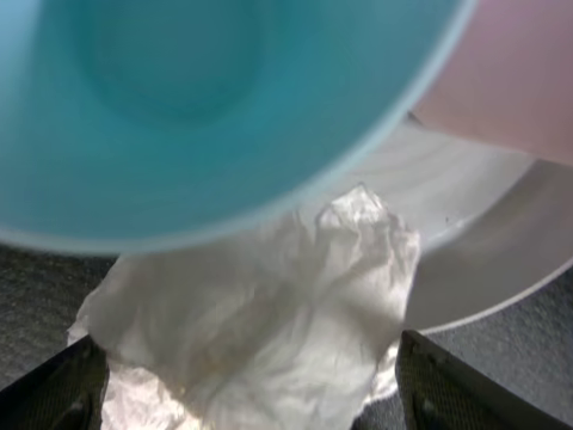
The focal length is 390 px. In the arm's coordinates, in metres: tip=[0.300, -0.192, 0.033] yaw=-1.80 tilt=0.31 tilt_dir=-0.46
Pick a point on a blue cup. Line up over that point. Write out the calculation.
Blue cup: at (152, 112)
Spot straight below the gripper: (251, 353)
Offset right in the image ≈ -0.029 m
Offset up in the image ≈ 0.061 m
Image right, in the arm's axes = (cos(yaw), sin(yaw)) = (cos(-1.80), sin(-1.80)) = (-0.227, -0.974)
Image up, in the arm's axes = (-sin(yaw), cos(yaw)) = (0.974, -0.227)
Move = offset right * image right + offset up * image up = -0.029 * (-0.227, -0.974) + 0.061 * (0.974, -0.227) = (0.066, 0.014) m
Target = tip + move = (0.300, -0.192) + (0.066, 0.014) = (0.366, -0.178) m
Length of the move = sqrt(0.066^2 + 0.014^2) = 0.067 m
Lined up before the move (within 0.02 m)? 0.067 >= 0.02, so no
